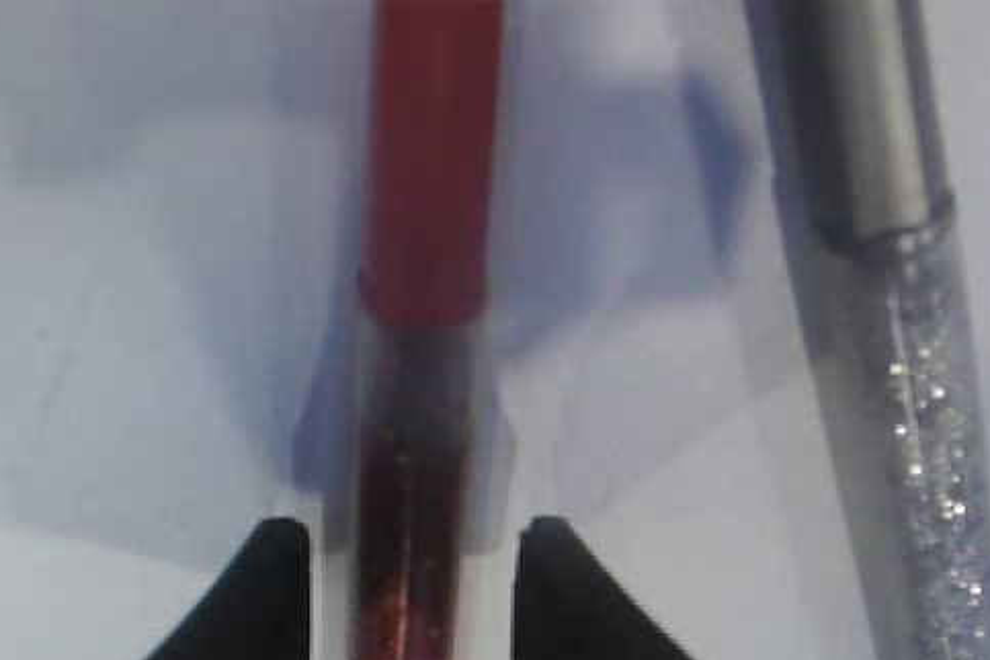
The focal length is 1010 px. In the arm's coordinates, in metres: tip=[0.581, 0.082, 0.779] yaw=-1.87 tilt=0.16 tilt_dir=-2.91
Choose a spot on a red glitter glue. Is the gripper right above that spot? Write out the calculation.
Red glitter glue: pixel (413, 482)
Spot straight below the gripper: (412, 591)
Error right in the image ≈ 0.000 m
Error up in the image ≈ 0.016 m
Image right, in the arm's axes = (cos(yaw), sin(yaw)) = (cos(-1.87), sin(-1.87)) = (-0.295, -0.956)
Image up, in the arm's axes = (-sin(yaw), cos(yaw)) = (0.956, -0.295)
Move = error right × image right + error up × image up = 0.000 × (-0.295, -0.956) + 0.016 × (0.956, -0.295) = (0.015, -0.005) m
Goal = tip + move = (0.581, 0.082) + (0.015, -0.005) = (0.596, 0.077) m
Length of the move = √(0.015² + (-0.005)²) = 0.016 m
Lined up (within 0.02 m)? 0.016 < 0.02, so yes
